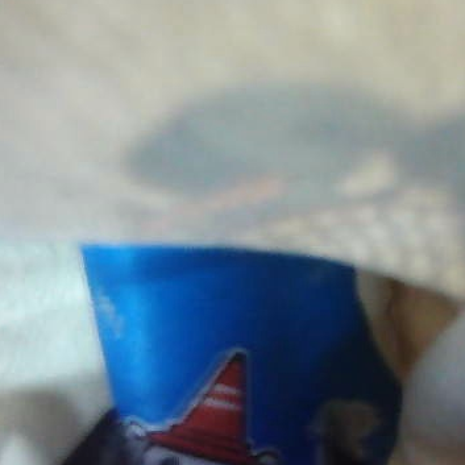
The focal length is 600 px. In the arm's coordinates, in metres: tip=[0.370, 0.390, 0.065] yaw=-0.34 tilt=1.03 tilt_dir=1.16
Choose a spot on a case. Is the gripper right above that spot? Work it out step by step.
Case: at (228, 372)
Where the gripper would land: (218, 403)
Gap right in the picture ≈ 0.001 m
Gap up in the picture ≈ 0.004 m
Picture right, in the arm's axes = (cos(yaw), sin(yaw)) = (cos(-0.34), sin(-0.34)) = (0.943, -0.333)
Picture up, in the arm's axes = (-sin(yaw), cos(yaw)) = (0.333, 0.943)
Move = gap right · picture right + gap up · picture up = 0.001 · (0.943, -0.333) + 0.004 · (0.333, 0.943) = (0.002, 0.003) m
Target = tip + move = (0.370, 0.390) + (0.002, 0.003) = (0.372, 0.393) m
Length of the move = √(0.002² + 0.003²) = 0.004 m
Lined up (within 0.02 m)? 0.004 < 0.02, so yes
